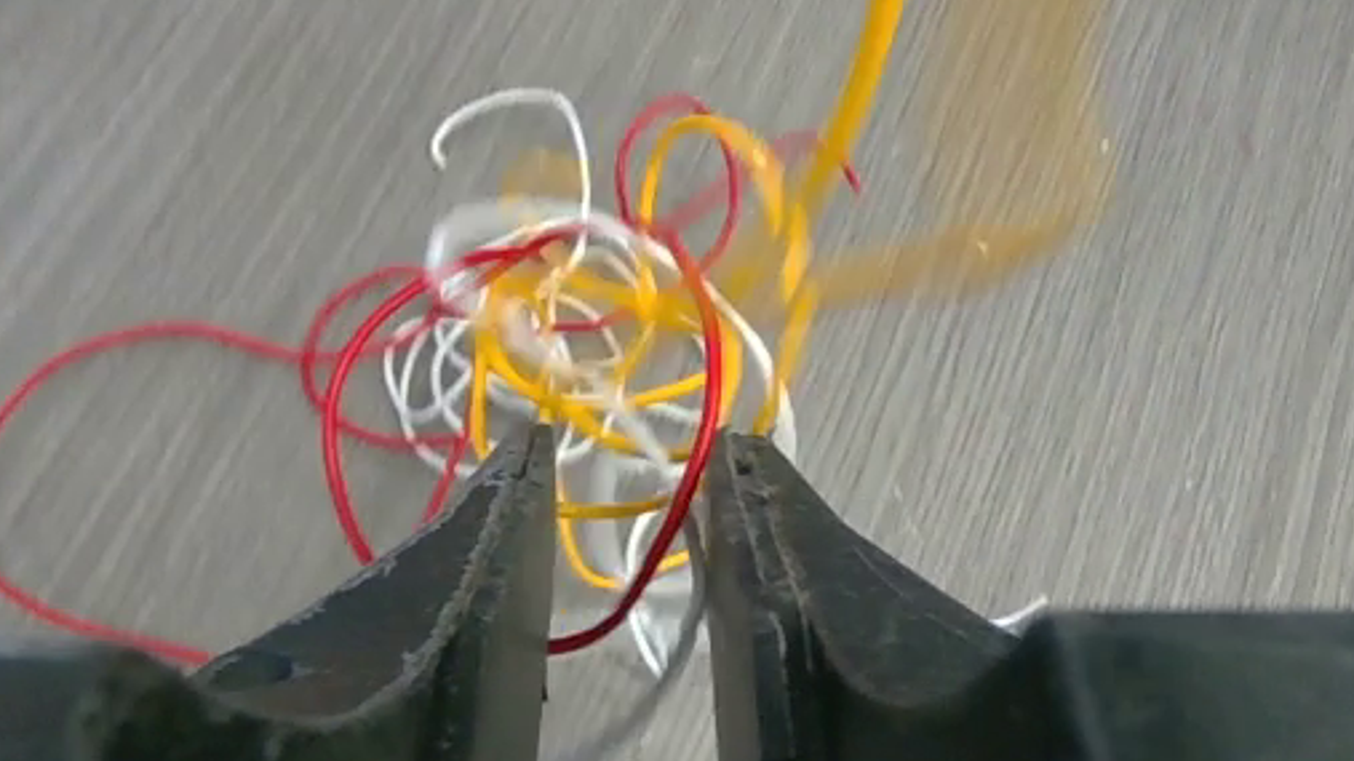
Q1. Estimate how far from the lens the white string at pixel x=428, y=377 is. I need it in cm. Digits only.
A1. 26.8

